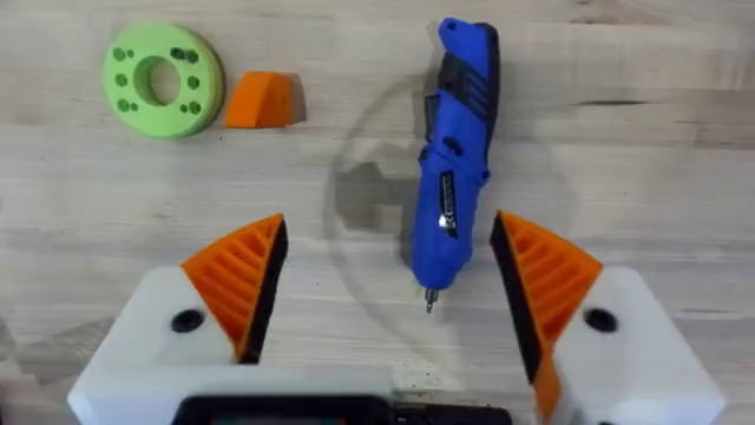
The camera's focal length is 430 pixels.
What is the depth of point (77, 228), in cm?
38.4
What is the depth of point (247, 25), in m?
0.342
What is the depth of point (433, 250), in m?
0.328
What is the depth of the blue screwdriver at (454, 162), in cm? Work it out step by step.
Actual span: about 19.7 cm
Opposite edges: (442, 289), (469, 24)
Apparent span = sqrt((469 - 442)^2 + (289 - 24)^2) = 266 px
Distance = focal length * actual span / apparent span = 430 * 19.7 / 266 = 31.8 cm
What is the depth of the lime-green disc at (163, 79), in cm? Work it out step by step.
Actual span: about 9.3 cm
Opposite edges: (103, 79), (224, 79)
Apparent span = 224 - 103 = 121 px
Distance = focal length * actual span / apparent span = 430 * 9.3 / 121 = 33.0 cm
